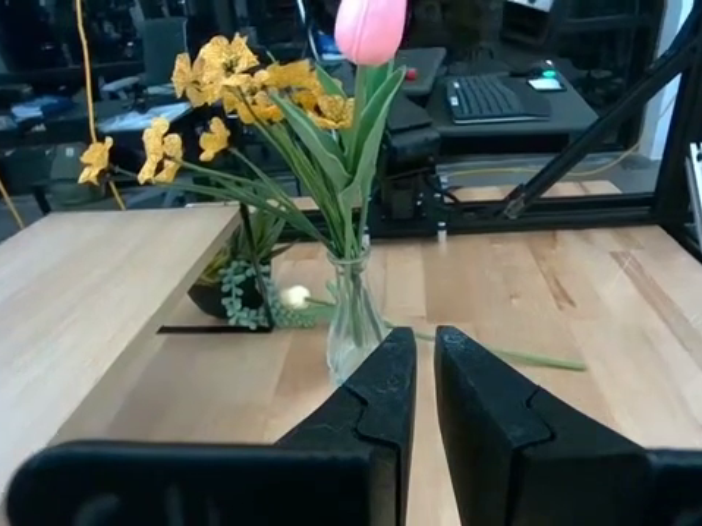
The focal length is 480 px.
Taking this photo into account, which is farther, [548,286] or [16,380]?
[548,286]

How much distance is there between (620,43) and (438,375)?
3.710 meters

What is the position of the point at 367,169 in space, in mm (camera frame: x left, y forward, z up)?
(-11, 312, 61)

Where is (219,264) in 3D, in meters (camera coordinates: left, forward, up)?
(0.138, 0.502, -0.002)

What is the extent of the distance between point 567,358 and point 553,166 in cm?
29.1

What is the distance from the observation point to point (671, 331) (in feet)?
1.472

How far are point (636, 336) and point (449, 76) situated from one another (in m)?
0.936

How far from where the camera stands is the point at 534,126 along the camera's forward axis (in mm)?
882

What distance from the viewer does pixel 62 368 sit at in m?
0.255

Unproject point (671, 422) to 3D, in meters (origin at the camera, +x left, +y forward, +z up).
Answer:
(-0.250, 0.357, -0.125)

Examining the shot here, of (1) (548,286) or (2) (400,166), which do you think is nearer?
(1) (548,286)

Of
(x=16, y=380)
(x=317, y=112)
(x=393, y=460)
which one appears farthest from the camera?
(x=317, y=112)

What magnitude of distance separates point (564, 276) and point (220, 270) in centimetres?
39.3

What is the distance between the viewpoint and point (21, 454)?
20.6 centimetres

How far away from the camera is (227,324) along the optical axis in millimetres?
527

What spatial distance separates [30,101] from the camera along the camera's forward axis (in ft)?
7.543

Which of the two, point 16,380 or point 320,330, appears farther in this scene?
point 320,330

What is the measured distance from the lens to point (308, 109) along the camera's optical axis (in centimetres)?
29.3

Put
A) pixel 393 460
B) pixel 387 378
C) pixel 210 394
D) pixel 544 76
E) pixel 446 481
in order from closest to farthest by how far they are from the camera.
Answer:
pixel 393 460
pixel 387 378
pixel 446 481
pixel 210 394
pixel 544 76

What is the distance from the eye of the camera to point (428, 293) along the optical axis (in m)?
0.548

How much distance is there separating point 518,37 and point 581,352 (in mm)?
282

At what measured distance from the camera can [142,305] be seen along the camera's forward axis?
305 mm

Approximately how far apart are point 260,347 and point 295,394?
0.276ft
